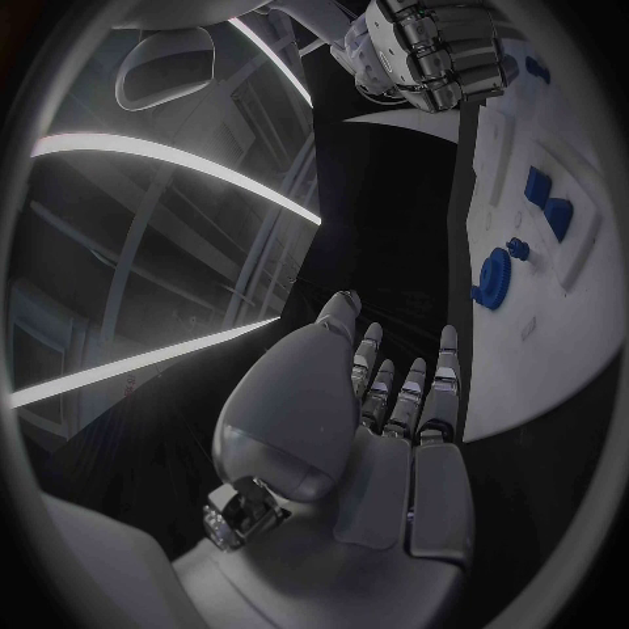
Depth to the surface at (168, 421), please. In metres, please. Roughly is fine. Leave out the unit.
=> 0.53
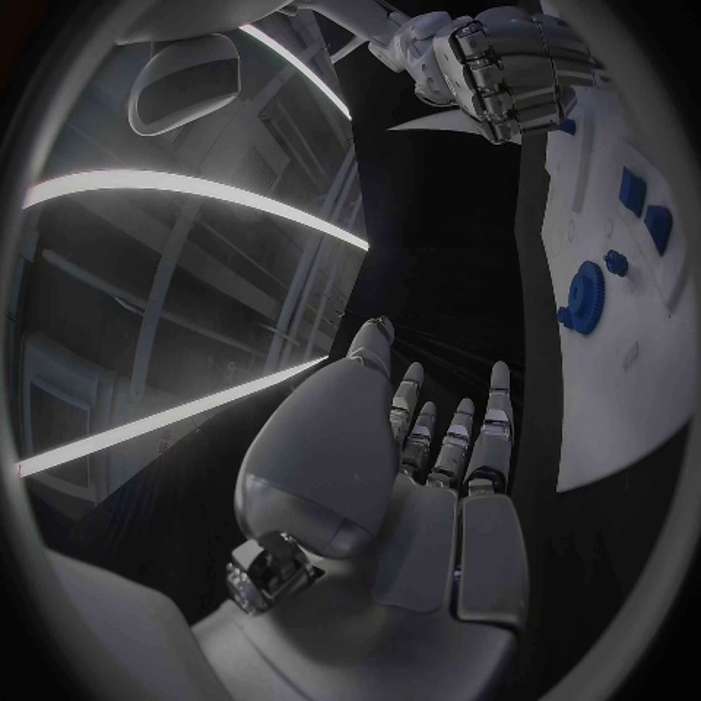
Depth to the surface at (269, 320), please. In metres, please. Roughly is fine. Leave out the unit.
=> 2.50
